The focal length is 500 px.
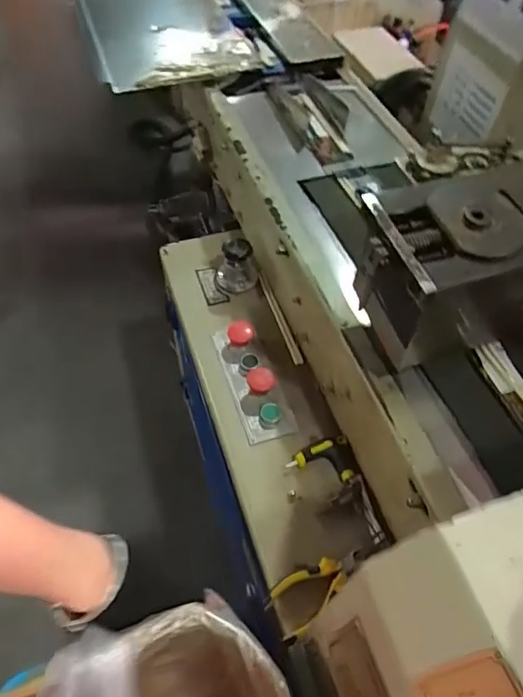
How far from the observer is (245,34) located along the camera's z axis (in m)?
1.096

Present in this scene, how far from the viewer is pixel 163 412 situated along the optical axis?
2.031 metres

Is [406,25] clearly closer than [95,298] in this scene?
Yes

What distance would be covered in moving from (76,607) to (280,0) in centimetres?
195.7

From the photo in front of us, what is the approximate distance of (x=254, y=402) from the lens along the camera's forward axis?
28.06 inches

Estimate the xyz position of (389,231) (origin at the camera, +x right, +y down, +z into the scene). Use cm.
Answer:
(11.4, -10.4, 44.8)

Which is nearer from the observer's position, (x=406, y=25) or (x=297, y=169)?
(x=297, y=169)

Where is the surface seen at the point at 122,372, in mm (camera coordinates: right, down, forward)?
(-578, 100, 2097)

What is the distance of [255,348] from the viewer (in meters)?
0.776

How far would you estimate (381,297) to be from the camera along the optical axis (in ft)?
1.602

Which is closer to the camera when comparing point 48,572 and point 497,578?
point 497,578

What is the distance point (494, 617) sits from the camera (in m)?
0.203

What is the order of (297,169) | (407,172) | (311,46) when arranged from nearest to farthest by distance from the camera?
(407,172)
(297,169)
(311,46)

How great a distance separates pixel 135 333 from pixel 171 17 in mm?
1126

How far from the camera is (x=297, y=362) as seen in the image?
0.758m

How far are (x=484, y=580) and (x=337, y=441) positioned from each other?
46.5 cm

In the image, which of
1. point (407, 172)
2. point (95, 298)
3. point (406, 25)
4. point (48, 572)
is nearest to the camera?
point (48, 572)

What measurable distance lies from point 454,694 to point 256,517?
0.441m

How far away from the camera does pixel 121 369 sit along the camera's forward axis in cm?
209.4

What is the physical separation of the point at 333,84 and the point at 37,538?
993mm

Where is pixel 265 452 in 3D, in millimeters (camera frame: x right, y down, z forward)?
(5, 140, 674)

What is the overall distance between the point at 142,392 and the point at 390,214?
173.4 centimetres

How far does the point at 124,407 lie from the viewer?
82.46 inches
